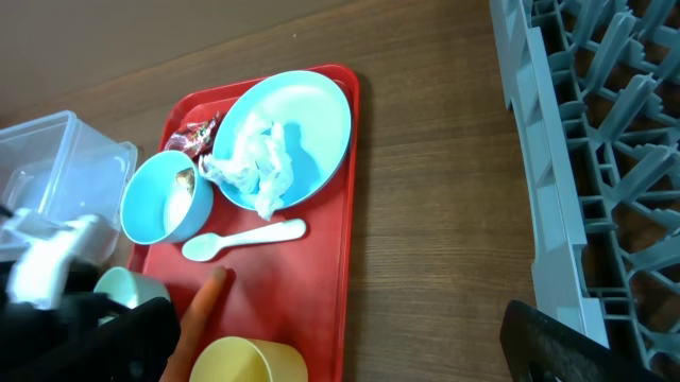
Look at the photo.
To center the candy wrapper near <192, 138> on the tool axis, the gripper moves 201 millimeters left and 60 millimeters down.
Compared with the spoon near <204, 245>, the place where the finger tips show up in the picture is lower.
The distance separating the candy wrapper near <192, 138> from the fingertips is 440 millimeters.
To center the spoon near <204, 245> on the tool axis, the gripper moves 156 millimeters left and 155 millimeters down.
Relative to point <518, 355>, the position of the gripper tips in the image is higher.
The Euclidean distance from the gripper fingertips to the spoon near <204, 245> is 345 millimeters.
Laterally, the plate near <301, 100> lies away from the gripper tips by 47 millimeters left.
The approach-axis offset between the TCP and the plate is 371 millimeters.
